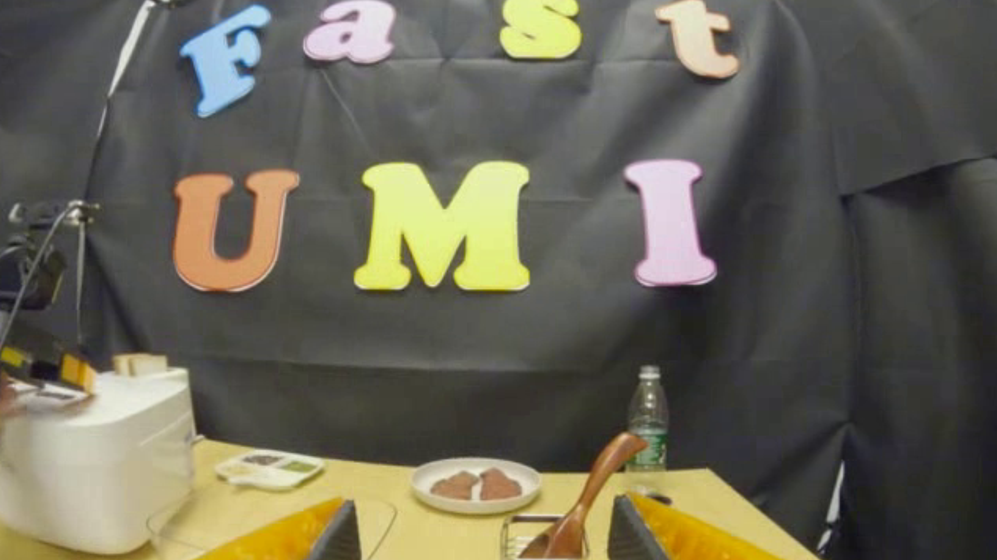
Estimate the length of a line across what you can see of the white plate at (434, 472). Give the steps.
Real size ~ 20.1 cm
Edge pixels: (412, 486), (540, 486)
Size in the image = 540 - 412 = 128 px
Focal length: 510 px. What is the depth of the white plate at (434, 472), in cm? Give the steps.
Distance from the camera = focal length * real size / size in the image = 510 * 20.1 / 128 = 80.1 cm
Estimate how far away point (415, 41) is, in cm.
105.4
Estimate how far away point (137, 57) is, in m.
1.02
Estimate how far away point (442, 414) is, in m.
0.99
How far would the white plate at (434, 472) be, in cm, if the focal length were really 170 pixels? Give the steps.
Distance from the camera = focal length * real size / size in the image = 170 * 20.1 / 128 = 26.7 cm
